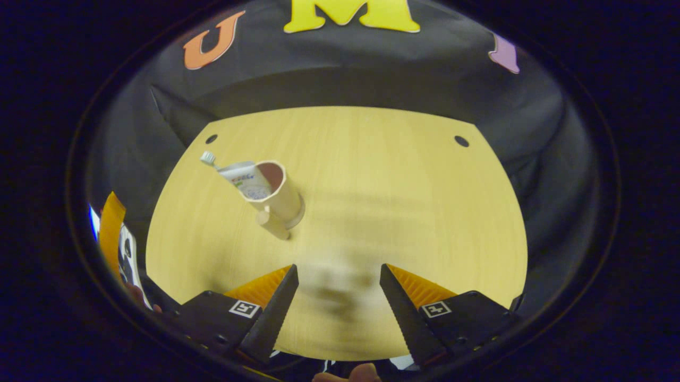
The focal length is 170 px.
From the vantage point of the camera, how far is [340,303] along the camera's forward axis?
0.758 feet

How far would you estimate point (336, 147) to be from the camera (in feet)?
1.318

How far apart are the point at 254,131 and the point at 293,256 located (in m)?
0.433

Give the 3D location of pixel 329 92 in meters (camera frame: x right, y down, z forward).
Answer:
(-0.037, -0.364, 0.438)

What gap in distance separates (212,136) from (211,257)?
0.490 meters

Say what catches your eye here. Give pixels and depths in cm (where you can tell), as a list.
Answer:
- toothbrush [206, 157]
- toothpaste tube [245, 178]
- tan cup [280, 194]: 22.5 cm
- wooden desk [404, 201]: 32.2 cm

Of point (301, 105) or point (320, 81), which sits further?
point (301, 105)

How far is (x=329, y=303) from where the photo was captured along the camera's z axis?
0.231m

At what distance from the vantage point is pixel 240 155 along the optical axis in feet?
1.321

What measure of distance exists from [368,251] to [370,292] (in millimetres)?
83

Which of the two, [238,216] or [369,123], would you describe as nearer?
[238,216]

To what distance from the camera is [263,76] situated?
0.353 m

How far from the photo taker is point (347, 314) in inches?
8.65

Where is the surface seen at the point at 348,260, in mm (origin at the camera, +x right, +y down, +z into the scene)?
(12, 124, 271)

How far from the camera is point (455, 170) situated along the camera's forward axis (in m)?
0.357

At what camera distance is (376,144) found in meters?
0.403

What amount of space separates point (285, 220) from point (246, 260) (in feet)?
0.405

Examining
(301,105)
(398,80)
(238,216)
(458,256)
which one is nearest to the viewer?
(458,256)
